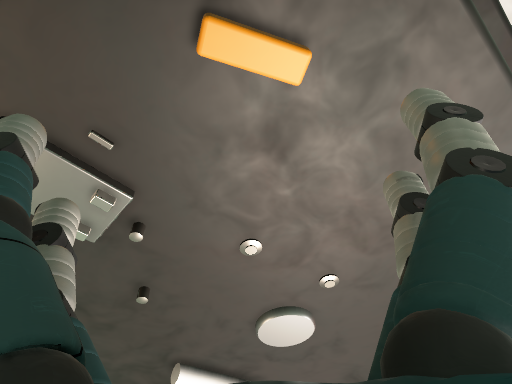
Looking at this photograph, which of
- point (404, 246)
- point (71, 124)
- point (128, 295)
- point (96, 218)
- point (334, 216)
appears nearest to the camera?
point (404, 246)

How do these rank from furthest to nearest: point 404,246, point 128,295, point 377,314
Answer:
point 377,314
point 128,295
point 404,246

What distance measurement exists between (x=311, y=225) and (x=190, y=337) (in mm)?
303

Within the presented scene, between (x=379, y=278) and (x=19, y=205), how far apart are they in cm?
50.2

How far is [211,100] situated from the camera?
31.4cm

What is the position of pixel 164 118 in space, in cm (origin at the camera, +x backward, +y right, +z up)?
(-32.2, -8.9, 7.2)

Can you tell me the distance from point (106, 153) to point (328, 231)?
280mm

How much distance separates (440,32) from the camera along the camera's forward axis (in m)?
0.293

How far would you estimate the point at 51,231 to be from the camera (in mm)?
119

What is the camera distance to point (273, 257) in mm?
453

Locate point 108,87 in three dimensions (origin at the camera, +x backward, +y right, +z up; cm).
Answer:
(-30.0, -13.4, 9.5)

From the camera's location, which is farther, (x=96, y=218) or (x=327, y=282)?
(x=327, y=282)

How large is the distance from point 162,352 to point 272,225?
1.122 feet

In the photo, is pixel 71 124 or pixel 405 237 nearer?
pixel 405 237

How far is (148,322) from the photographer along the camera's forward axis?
0.522 m

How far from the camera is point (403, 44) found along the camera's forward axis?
0.975 feet

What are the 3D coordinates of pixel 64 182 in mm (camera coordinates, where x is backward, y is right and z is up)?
(-340, -197, 10)

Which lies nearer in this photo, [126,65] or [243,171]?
[126,65]

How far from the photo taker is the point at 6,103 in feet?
0.989

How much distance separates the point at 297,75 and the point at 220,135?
98mm

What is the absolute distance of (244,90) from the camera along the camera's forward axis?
31.1 cm

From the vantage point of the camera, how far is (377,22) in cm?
28.4

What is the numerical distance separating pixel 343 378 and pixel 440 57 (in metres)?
0.646
